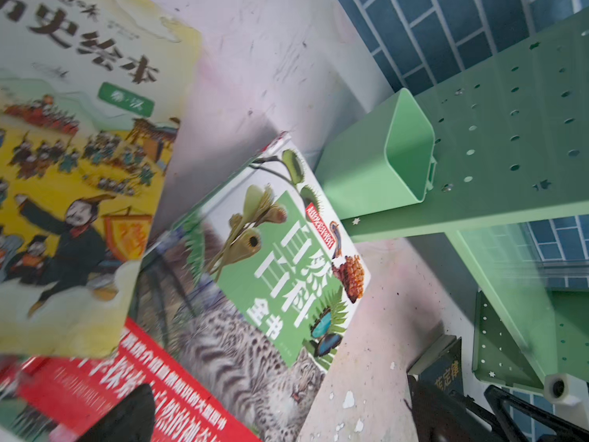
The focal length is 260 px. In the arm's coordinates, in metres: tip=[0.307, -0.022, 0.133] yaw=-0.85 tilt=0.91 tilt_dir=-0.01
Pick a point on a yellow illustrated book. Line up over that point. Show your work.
Yellow illustrated book: pixel (18, 166)
Spot straight below the gripper: (184, 350)
Error right in the image ≈ -0.085 m
Error up in the image ≈ 0.094 m
Image right, in the arm's axes = (cos(yaw), sin(yaw)) = (cos(-0.85), sin(-0.85)) = (0.660, -0.751)
Image up, in the arm's axes = (-sin(yaw), cos(yaw)) = (0.751, 0.660)
Move = error right × image right + error up × image up = -0.085 × (0.660, -0.751) + 0.094 × (0.751, 0.660) = (0.014, 0.126) m
New position = tip + move = (0.307, -0.022) + (0.014, 0.126) = (0.321, 0.104) m
Length of the move = √(0.014² + 0.126²) = 0.127 m
Lined up already (within 0.02 m)? 0.127 ≥ 0.02, so no
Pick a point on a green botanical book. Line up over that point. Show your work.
Green botanical book: pixel (262, 290)
Spot straight below the gripper: (184, 350)
Error right in the image ≈ 0.057 m
Error up in the image ≈ 0.033 m
Image right, in the arm's axes = (cos(yaw), sin(yaw)) = (cos(-0.85), sin(-0.85)) = (0.660, -0.751)
Image up, in the arm's axes = (-sin(yaw), cos(yaw)) = (0.751, 0.660)
Move = error right × image right + error up × image up = 0.057 × (0.660, -0.751) + 0.033 × (0.751, 0.660) = (0.062, -0.021) m
New position = tip + move = (0.307, -0.022) + (0.062, -0.021) = (0.369, -0.043) m
Length of the move = √(0.062² + (-0.021)²) = 0.065 m
Lined up already (within 0.02 m)? 0.065 ≥ 0.02, so no
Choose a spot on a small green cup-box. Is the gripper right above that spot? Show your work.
Small green cup-box: pixel (377, 166)
Spot straight below the gripper: (184, 350)
Error right in the image ≈ 0.126 m
Error up in the image ≈ 0.125 m
Image right, in the arm's axes = (cos(yaw), sin(yaw)) = (cos(-0.85), sin(-0.85)) = (0.660, -0.751)
Image up, in the arm's axes = (-sin(yaw), cos(yaw)) = (0.751, 0.660)
Move = error right × image right + error up × image up = 0.126 × (0.660, -0.751) + 0.125 × (0.751, 0.660) = (0.177, -0.012) m
New position = tip + move = (0.307, -0.022) + (0.177, -0.012) = (0.484, -0.034) m
Length of the move = √(0.177² + (-0.012)²) = 0.177 m
Lined up (within 0.02 m)? 0.177 ≥ 0.02, so no
